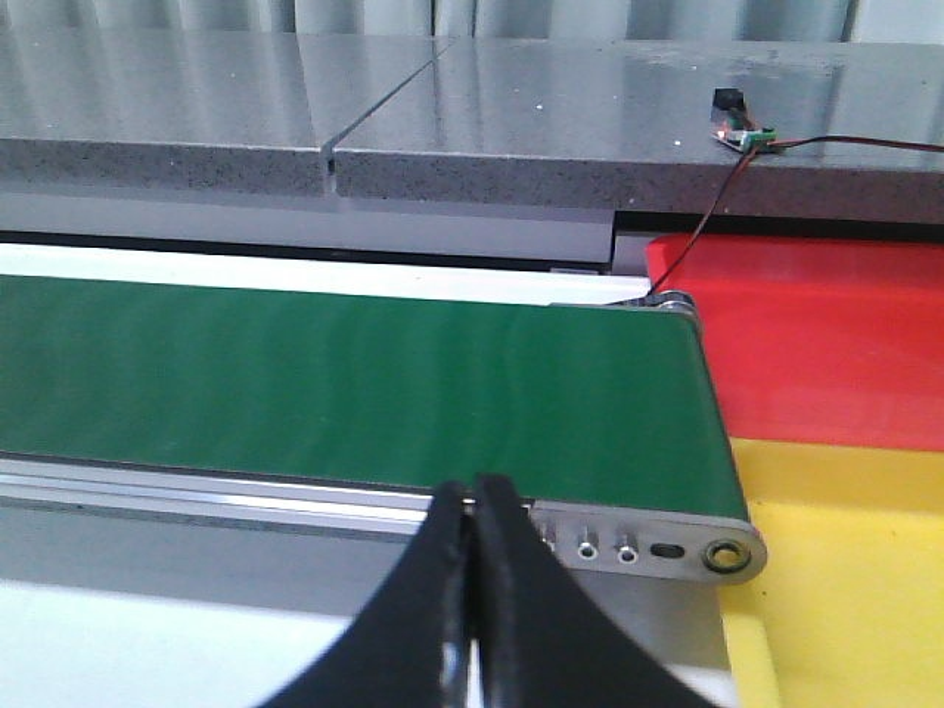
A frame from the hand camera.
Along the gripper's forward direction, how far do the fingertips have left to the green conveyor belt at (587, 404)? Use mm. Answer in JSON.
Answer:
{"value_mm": 181}
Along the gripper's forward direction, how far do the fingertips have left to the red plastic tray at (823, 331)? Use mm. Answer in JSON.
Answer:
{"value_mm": 366}
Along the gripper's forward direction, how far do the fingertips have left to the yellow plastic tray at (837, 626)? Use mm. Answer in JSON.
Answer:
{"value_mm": 136}
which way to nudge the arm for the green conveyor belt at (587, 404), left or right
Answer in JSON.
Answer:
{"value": "right"}
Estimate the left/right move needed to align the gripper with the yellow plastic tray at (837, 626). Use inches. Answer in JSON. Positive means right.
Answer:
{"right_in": 5.6}
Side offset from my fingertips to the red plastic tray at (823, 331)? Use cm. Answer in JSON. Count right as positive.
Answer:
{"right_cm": 23.4}
